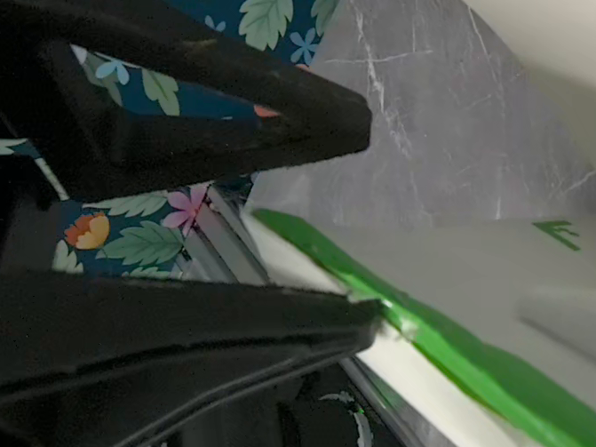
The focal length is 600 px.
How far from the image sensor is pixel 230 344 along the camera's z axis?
10.7cm

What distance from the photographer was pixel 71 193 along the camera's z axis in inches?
6.17

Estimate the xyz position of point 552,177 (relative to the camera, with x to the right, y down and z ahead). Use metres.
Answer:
(0.164, -0.029, 0.359)

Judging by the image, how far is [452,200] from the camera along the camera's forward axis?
1.392 feet

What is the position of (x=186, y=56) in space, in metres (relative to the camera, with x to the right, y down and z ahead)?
(-0.019, -0.029, 0.125)

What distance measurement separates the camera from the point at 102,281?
10.5 centimetres

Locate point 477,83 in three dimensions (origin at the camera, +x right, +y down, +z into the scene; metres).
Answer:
(0.131, -0.096, 0.423)

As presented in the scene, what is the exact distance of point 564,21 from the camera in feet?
0.410

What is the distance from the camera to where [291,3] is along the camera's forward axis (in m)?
0.632

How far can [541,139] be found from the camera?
0.370 m

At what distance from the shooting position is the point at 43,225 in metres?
0.158

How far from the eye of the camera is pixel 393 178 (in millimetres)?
476

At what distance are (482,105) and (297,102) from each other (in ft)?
1.047
